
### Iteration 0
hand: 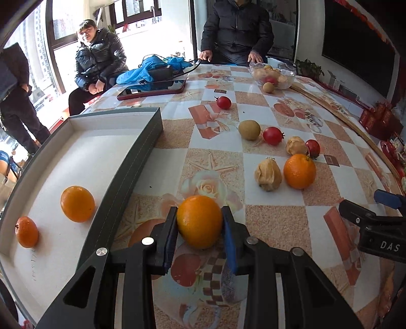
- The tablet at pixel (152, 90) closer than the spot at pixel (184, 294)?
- No

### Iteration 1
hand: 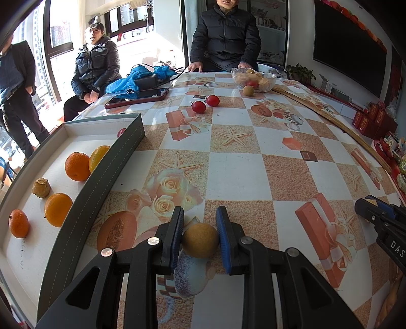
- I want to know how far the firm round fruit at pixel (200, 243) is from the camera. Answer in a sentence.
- It's 3.7 inches away.
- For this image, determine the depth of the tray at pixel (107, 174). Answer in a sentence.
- It's 5.5 inches away.

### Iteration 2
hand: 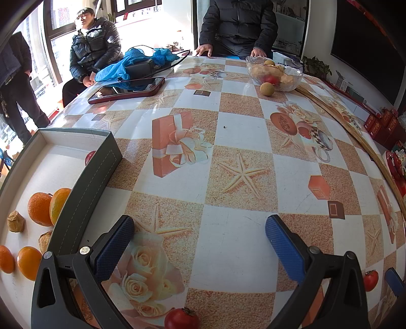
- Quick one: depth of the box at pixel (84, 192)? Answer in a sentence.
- The box at pixel (84, 192) sits about 4.0 inches away.
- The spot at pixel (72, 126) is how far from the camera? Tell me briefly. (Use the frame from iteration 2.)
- Roughly 7.9 inches.
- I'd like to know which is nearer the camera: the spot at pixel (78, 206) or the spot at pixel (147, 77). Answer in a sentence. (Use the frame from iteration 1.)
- The spot at pixel (78, 206) is closer to the camera.
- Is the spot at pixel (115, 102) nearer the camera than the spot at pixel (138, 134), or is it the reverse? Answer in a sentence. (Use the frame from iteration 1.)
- The nearer one is the spot at pixel (138, 134).
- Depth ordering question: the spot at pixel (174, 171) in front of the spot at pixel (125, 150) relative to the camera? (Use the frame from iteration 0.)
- Yes
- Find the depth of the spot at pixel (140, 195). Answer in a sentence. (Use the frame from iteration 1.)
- The depth is 5.6 inches.
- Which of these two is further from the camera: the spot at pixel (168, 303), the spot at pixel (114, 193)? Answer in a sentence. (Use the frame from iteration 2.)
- That's the spot at pixel (114, 193).
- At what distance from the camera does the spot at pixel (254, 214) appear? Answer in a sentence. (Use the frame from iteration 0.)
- The camera is 4.9 inches from the spot at pixel (254, 214).
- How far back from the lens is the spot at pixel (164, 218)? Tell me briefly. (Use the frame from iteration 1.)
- 5.0 inches from the camera.
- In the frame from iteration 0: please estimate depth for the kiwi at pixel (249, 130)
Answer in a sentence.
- I'd say 6.8 inches.
